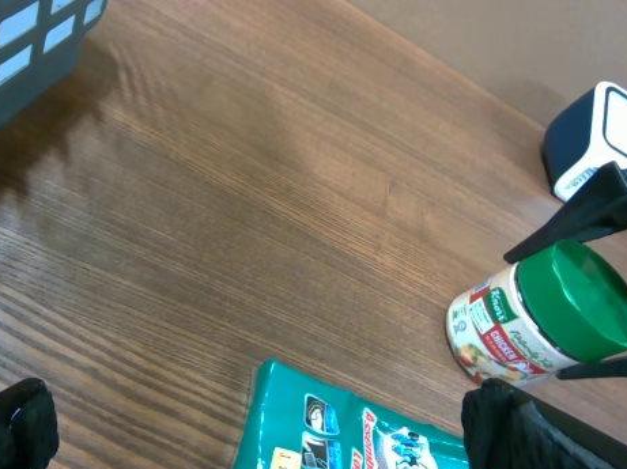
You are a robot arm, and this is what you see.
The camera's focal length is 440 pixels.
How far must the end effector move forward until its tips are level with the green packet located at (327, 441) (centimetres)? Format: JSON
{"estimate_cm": 6.6}

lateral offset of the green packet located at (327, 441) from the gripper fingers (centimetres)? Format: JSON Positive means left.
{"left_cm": -2.7}

